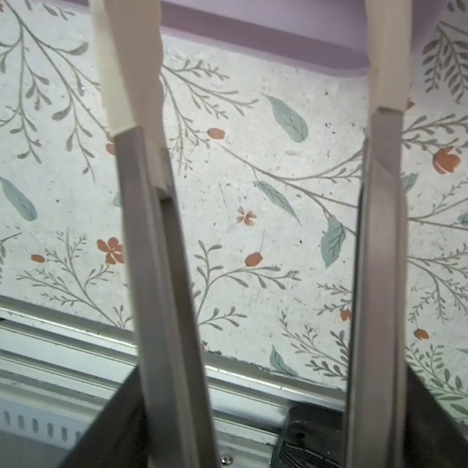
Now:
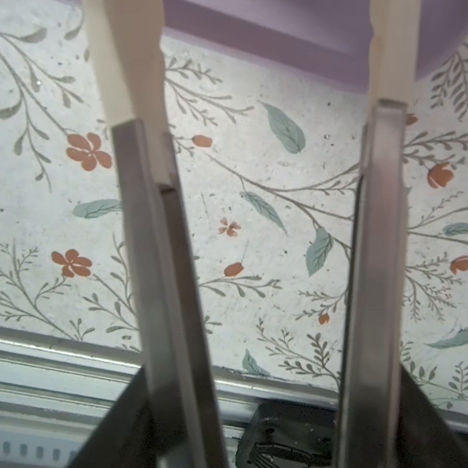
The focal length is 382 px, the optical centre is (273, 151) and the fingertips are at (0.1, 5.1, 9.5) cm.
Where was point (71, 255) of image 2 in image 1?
[113, 243]
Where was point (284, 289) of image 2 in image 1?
[303, 281]
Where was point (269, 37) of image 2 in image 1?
[267, 35]
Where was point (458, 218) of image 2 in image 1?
out of view
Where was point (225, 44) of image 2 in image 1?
[230, 43]
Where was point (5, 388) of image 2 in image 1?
[62, 372]
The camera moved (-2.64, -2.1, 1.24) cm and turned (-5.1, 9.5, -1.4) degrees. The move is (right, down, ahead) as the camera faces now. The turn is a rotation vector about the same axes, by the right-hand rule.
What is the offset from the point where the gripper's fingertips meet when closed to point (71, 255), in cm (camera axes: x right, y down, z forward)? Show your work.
Same point in image 1: (113, 243)
Lens distortion: small
Corrected for the turn = (113, 243) rotated by (5.1, -9.5, 1.4) degrees = (34, 209)
Parallax in y = 209 - 255 = -46 px
Pixels from centre = 209 - 151 = 58 px
Depth = (focal length * move down - pixels from centre * move ahead) / parallax = (382 * (-2.1) - 58 * 1.24) / (-46) = (-802.2 - 71.92) / (-46) = -874.12 / (-46) = 19.0 cm
Right of the camera: about -10.0 cm
Down from the camera: about 4.9 cm
From the fingertips = (right, down, depth) - fingertips = (-10.0, 4.9, 19.0) - (0.1, 5.1, 9.5) = (-10.1, -0.2, 9.5) cm
Between the fingers? no
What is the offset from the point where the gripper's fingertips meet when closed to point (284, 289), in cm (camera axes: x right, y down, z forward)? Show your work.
Same point in image 1: (303, 281)
Lens distortion: small
Corrected for the turn = (303, 281) rotated by (5.1, -9.5, 1.4) degrees = (237, 244)
Parallax in x = 237 - 284 = -47 px
Pixels from centre = 237 - 273 = -36 px
Depth = (focal length * move right - pixels from centre * move ahead) / parallax = (382 * (-2.64) - (-36) * 1.24) / (-47) = (-1008.48 - (-44.64)) / (-47) = -963.84 / (-47) = 20.5 cm
Right of the camera: about 0.6 cm
Down from the camera: about 6.9 cm
From the fingertips = (right, down, depth) - fingertips = (0.6, 6.9, 20.5) - (0.1, 5.1, 9.5) = (0.5, 1.8, 11.0) cm
Between the fingers? no
